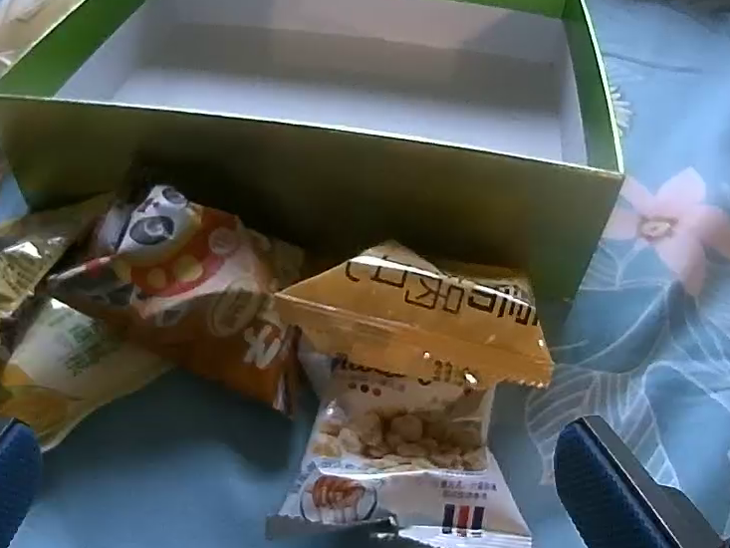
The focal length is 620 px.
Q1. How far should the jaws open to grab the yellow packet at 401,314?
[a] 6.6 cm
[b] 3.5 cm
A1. b

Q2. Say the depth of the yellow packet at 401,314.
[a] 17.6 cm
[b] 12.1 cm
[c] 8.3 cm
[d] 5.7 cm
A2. a

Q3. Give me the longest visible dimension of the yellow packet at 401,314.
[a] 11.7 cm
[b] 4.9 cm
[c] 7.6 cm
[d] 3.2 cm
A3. c

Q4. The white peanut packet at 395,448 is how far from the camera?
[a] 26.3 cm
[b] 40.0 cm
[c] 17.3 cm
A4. c

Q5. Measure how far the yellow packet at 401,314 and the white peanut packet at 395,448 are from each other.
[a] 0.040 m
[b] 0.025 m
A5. a

